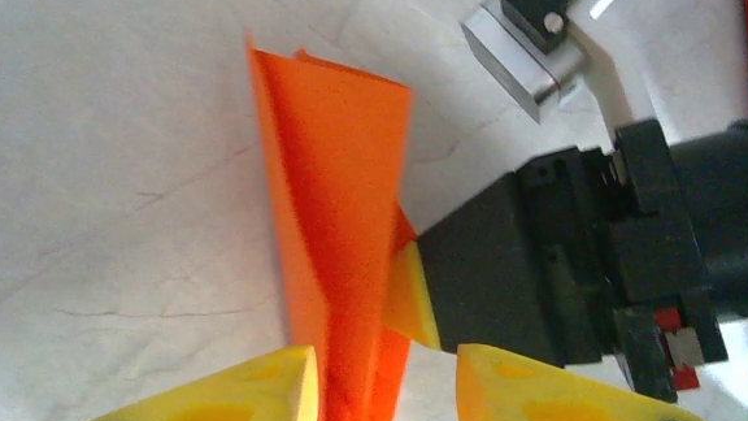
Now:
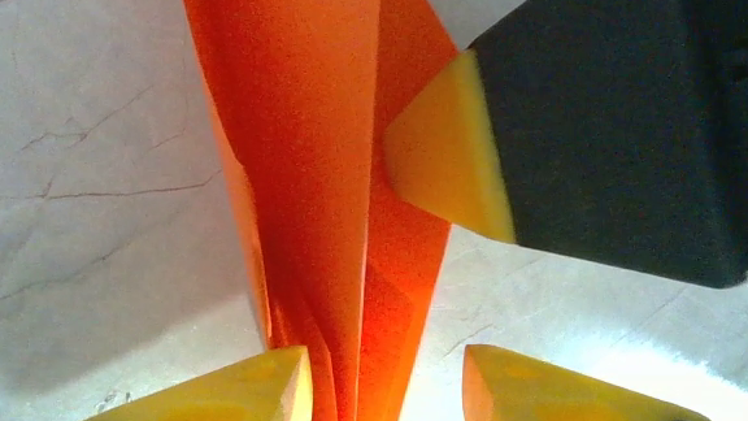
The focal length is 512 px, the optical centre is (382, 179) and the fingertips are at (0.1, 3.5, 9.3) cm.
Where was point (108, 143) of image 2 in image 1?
[200, 283]
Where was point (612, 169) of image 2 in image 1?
[485, 306]
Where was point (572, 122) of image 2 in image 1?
[469, 282]
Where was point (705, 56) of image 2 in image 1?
[528, 248]
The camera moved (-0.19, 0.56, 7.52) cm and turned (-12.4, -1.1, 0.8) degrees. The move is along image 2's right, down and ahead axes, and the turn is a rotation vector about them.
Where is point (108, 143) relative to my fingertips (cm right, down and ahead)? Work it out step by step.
Match in image 1: (200, 283)
Lens distortion: small
Corrected for the turn = (200, 283) rotated by (12.4, 1.1, -0.8) degrees = (215, 173)
Parallax in x = 215 - 108 = 107 px
Pixels from centre = 215 - 382 = -167 px
Depth = (focal length · move right - pixels from centre · move ahead) / parallax = (512 · (-0.19) - (-167) · 7.52) / 107 = (-97.28 - (-1255.84)) / 107 = 1158.56 / 107 = 10.8 cm
Right of the camera = (x - centre x) · depth / focal length = (108 - 382) · 10.8 / 512 = -5.8 cm
Down from the camera = (y - centre y) · depth / focal length = (143 - 179) · 10.8 / 512 = -0.8 cm
From the fingertips = (right, down, depth) - fingertips = (-5.8, -0.8, 10.8) - (0.1, 3.5, 9.3) = (-5.9, -4.3, 1.5) cm
If I closed now, would that point be between the fingertips? no
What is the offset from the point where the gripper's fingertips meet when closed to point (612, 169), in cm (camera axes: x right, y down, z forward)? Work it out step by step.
Match in image 1: (485, 306)
Lens distortion: small
Corrected for the turn = (485, 306) rotated by (12.4, 1.1, -0.8) degrees = (493, 191)
Parallax in x = 493 - 612 = -119 px
Pixels from centre = 493 - 382 = 111 px
Depth = (focal length · move right - pixels from centre · move ahead) / parallax = (512 · (-0.19) - 111 · 7.52) / (-119) = (-97.28 - 834.72) / (-119) = -932 / (-119) = 7.8 cm
Right of the camera = (x - centre x) · depth / focal length = (612 - 382) · 7.8 / 512 = 3.5 cm
Down from the camera = (y - centre y) · depth / focal length = (169 - 179) · 7.8 / 512 = -0.2 cm
From the fingertips = (right, down, depth) - fingertips = (3.5, -0.2, 7.8) - (0.1, 3.5, 9.3) = (3.4, -3.7, -1.5) cm
If I closed now, would that point be between the fingertips? no
